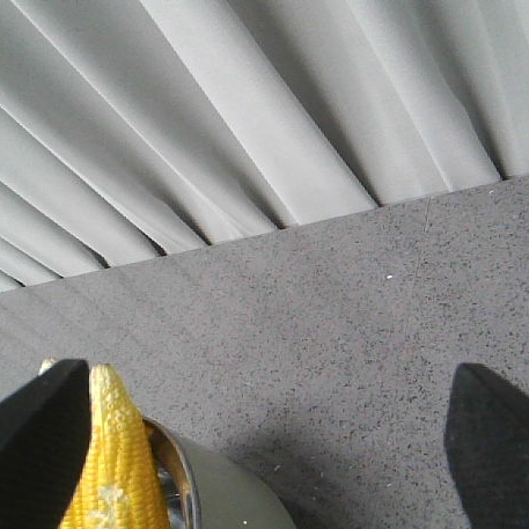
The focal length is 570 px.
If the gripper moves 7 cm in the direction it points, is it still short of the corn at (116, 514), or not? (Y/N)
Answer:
Y.
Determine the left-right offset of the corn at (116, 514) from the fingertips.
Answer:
Estimate: 3.5 in to the left.
